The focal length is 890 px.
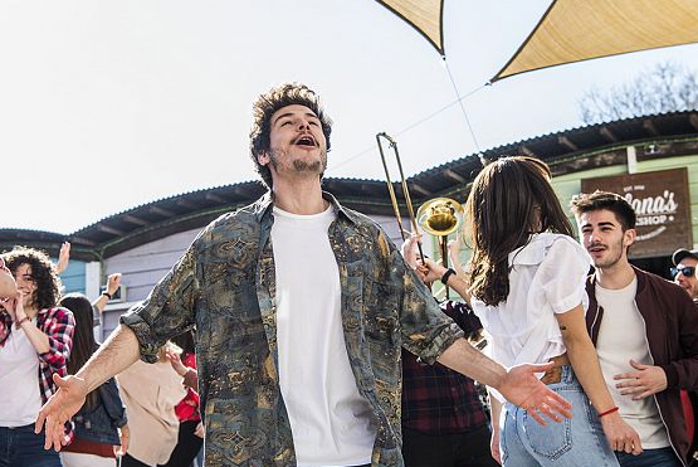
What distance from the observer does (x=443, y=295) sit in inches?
317

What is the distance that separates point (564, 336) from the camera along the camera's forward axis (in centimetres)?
339

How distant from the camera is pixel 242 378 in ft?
9.55

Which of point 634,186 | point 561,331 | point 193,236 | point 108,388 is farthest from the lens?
point 193,236

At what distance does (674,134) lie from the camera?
1065 cm

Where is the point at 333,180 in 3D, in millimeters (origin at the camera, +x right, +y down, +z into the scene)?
(-209, -721, 12107)

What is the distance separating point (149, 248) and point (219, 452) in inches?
435

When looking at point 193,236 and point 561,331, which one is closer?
point 561,331

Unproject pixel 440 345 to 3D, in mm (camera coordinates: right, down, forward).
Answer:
(316, 386, 3070)

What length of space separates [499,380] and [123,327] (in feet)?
4.15

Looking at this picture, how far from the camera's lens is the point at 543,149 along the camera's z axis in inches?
433

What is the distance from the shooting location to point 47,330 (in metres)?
5.31

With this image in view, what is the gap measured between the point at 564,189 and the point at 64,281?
26.1 feet

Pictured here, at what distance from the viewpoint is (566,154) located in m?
11.1

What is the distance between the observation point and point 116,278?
6508 mm

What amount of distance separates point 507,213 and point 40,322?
10.4ft

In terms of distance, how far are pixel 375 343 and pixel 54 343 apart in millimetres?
2826

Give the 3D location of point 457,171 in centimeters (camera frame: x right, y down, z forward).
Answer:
(139, -79, 1149)

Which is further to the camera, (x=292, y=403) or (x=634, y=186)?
(x=634, y=186)

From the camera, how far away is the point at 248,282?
303 centimetres

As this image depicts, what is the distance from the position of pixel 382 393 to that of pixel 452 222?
465cm

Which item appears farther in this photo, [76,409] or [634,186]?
[634,186]

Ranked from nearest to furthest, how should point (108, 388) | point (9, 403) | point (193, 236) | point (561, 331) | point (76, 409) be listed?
point (76, 409) < point (561, 331) < point (9, 403) < point (108, 388) < point (193, 236)
